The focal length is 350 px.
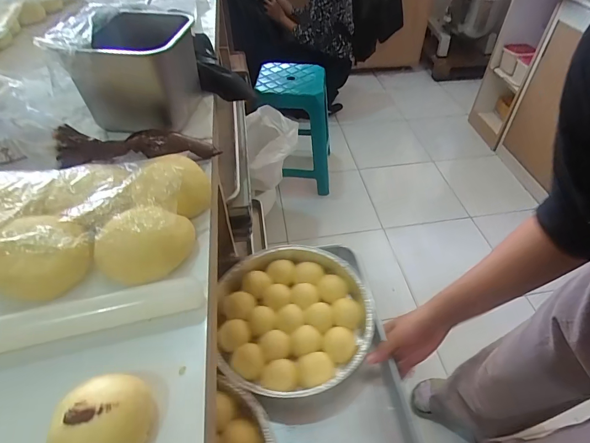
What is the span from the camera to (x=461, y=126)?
190.5 cm

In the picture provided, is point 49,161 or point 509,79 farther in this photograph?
point 509,79

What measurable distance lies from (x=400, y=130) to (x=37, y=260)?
1.940 m

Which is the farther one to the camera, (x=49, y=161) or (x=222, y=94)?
(x=222, y=94)

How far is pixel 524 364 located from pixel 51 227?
2.475ft

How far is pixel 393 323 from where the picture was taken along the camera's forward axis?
1.502 feet

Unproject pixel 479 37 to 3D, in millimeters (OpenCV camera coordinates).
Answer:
(1156, -1146, 2121)

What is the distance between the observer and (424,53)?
2.335m

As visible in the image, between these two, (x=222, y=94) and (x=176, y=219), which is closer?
(x=176, y=219)

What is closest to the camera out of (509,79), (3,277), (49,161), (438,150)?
(3,277)

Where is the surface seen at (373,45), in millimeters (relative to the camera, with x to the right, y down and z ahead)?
(441, -977, 1933)

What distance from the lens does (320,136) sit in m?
1.433

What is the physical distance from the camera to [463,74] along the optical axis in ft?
7.110

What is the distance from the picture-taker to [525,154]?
1.636 metres

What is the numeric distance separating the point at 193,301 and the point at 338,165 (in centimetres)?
147.9

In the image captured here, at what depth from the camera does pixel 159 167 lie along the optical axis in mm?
347

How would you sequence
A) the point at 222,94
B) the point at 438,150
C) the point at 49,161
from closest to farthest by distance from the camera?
the point at 49,161, the point at 222,94, the point at 438,150

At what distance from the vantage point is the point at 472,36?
2108 mm

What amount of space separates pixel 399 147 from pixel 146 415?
176.3 cm

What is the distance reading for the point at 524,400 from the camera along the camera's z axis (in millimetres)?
663

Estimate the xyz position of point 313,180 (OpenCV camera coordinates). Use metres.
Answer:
(0.087, -0.181, 1.579)

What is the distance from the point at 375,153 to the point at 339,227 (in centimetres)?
55.4

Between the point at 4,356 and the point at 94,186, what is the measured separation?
0.475ft
